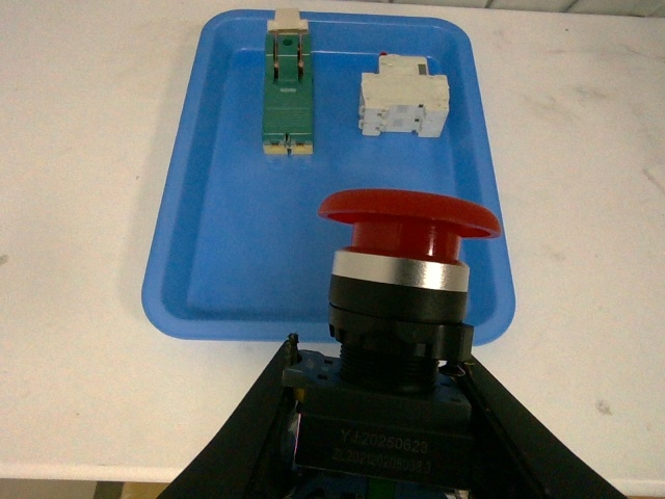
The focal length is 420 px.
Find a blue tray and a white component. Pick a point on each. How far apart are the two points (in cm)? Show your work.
Blue tray: at (241, 260), depth ≈ 32.6 cm
White component: at (402, 99), depth ≈ 35.2 cm
Gap in the image plane ≈ 19.0 cm
Depth gap = 35.2 - 32.6 = 2.6 cm
Distance = sqrt(gap in the image plane^2 + depth gap^2) = sqrt(19.0^2 + 2.6^2) = 19.2 cm
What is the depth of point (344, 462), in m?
0.072
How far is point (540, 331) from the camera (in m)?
0.312
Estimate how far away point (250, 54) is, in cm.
42.1
